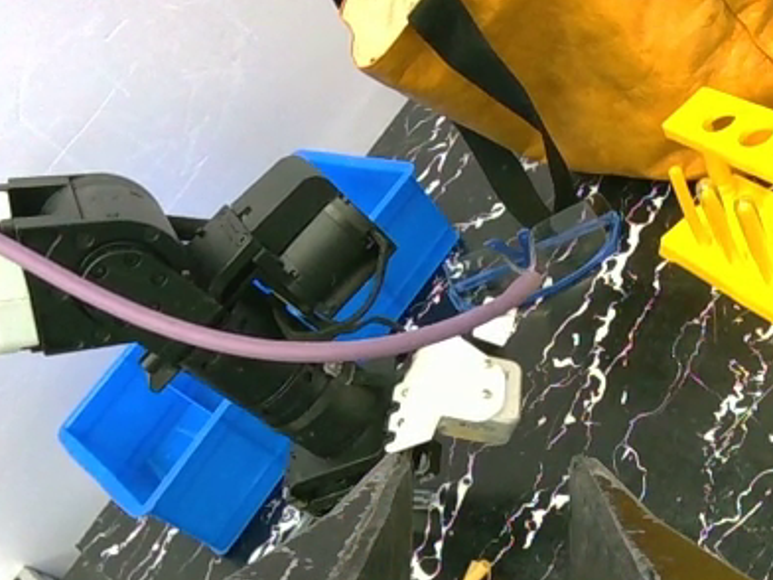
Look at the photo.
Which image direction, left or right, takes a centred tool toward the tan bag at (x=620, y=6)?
right
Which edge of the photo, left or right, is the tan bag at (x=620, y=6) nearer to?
right
